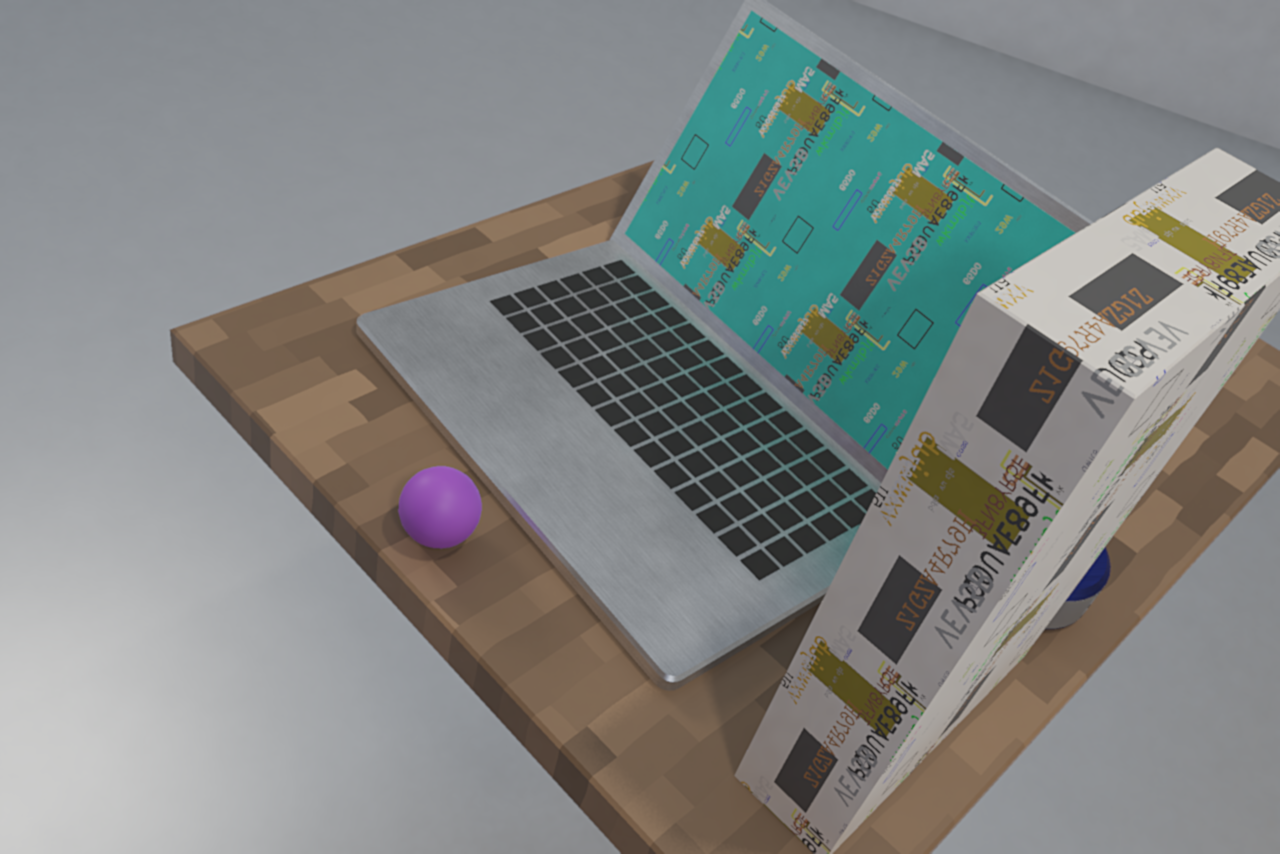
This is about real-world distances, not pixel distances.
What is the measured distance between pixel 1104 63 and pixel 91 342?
102.42 inches

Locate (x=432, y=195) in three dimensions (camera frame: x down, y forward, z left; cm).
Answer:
(-42.4, 212.6, 38.0)

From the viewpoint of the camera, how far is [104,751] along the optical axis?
1.254 m

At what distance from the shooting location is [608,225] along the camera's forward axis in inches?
34.14

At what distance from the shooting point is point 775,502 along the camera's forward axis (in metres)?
0.675

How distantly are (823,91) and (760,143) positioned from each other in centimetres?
5.3

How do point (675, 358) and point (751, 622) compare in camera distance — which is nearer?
point (751, 622)

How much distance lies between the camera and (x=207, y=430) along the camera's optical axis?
5.284 ft

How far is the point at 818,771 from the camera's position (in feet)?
1.660

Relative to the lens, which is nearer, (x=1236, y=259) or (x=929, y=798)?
(x=1236, y=259)

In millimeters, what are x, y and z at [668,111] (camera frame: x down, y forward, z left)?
(-689, 2536, -62)

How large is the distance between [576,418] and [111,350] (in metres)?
1.234

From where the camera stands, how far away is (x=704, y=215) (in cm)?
78.3

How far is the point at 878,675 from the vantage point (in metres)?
0.455

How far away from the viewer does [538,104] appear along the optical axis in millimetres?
2443

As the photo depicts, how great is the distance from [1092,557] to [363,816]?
3.081 feet

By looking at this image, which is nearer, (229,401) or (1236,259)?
(1236,259)

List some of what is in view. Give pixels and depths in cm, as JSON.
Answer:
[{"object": "laptop", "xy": [726, 345], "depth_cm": 77.2}]
